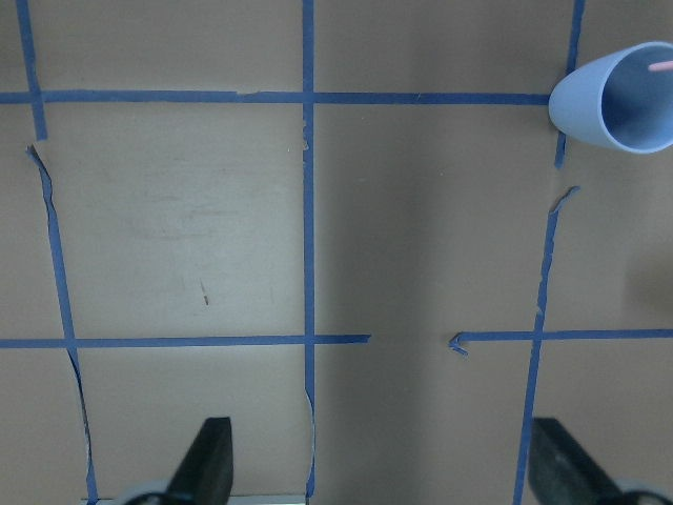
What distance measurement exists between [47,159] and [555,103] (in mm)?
457

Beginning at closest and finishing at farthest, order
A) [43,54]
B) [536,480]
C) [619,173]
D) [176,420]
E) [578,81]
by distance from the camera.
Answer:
[536,480], [578,81], [43,54], [619,173], [176,420]

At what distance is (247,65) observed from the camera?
42.8 cm

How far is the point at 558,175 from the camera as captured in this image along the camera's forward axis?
1.536ft

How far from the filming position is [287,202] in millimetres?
462

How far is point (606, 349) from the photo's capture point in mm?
521

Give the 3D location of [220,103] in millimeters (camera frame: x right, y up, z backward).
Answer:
(-106, 135, -435)

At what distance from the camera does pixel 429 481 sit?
55.4 cm

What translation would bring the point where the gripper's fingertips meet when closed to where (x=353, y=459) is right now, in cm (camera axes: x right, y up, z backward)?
(0.4, -17.0, -38.1)

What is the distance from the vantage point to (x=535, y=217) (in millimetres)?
478

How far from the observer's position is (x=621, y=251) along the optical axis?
0.492 m

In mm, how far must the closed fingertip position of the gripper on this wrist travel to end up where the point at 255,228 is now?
331

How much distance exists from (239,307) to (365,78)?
249mm

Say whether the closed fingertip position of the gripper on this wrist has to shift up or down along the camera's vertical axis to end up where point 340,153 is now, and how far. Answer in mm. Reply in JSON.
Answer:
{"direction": "up", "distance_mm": 152}

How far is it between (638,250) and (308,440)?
1.302ft

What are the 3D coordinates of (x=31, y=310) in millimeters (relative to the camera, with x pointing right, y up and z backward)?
(-302, -55, -477)

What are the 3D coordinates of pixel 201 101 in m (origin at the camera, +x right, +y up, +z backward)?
(-0.123, 0.136, -0.434)

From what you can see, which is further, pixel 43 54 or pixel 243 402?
pixel 243 402

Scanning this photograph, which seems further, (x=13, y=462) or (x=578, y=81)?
(x=13, y=462)

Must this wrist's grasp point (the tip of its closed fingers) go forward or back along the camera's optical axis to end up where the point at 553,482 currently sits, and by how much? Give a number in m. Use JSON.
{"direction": "back", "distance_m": 0.032}

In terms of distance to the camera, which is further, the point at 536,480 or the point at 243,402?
the point at 243,402

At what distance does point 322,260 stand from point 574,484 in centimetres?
37.3

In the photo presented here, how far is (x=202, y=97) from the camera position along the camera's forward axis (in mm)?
433

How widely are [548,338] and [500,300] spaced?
0.071m

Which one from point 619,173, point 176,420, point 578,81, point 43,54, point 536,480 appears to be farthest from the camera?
point 176,420

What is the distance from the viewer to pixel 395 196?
465 mm

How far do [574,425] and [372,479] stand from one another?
234mm
